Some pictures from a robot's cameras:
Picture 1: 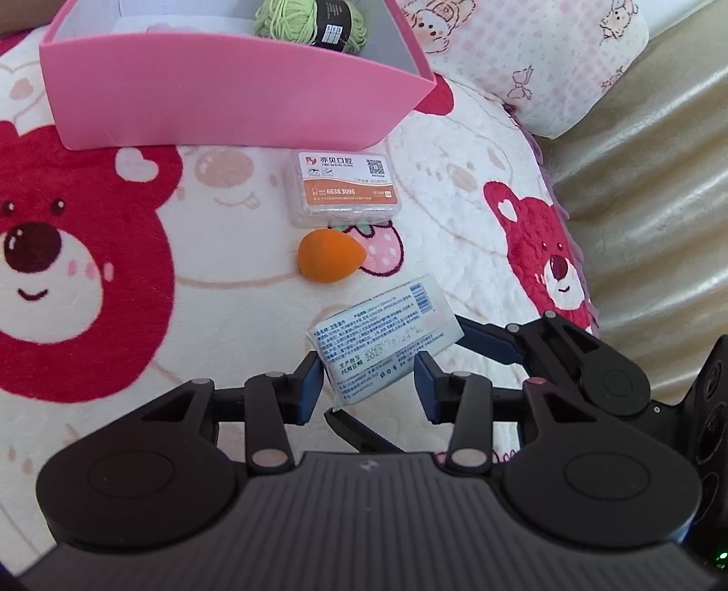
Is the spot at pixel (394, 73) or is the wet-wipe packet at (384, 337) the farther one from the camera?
the spot at pixel (394, 73)
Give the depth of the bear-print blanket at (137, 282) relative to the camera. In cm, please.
18.5 centimeters
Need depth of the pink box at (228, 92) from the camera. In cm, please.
18.7 centimeters
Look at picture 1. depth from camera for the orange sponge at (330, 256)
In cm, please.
23.4 centimeters
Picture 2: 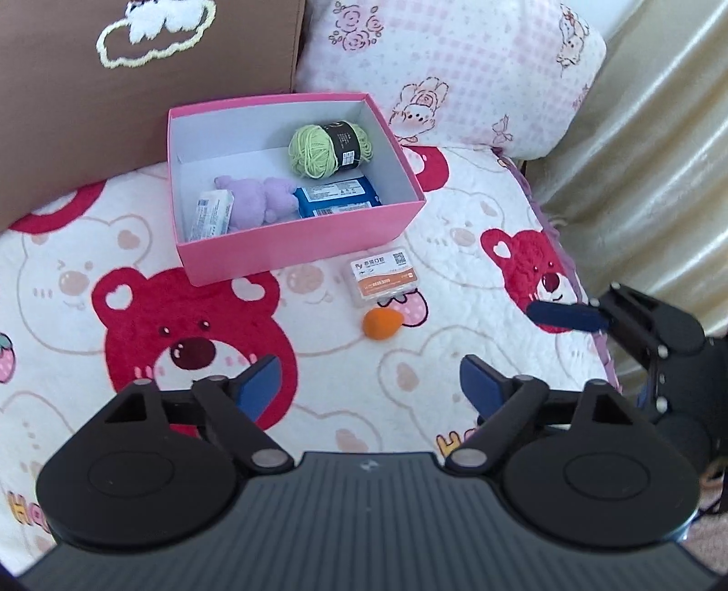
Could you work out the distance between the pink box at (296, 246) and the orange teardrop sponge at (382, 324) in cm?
13.6 centimeters
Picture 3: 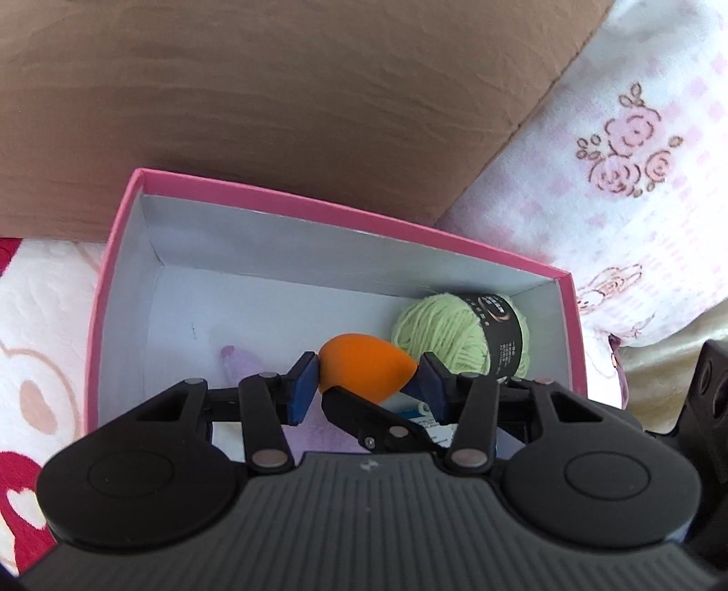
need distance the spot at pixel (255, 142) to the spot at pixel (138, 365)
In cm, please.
13.5 centimeters
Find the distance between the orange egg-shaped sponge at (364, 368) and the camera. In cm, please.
15.2 centimeters
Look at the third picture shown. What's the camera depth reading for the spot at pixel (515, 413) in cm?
9.2 centimeters
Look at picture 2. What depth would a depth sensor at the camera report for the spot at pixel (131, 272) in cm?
34.8 centimeters
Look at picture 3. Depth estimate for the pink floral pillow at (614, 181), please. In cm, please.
17.5 centimeters
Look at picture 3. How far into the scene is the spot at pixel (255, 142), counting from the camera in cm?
12.1 centimeters
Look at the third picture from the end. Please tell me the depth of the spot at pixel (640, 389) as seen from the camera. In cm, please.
12.1 centimeters
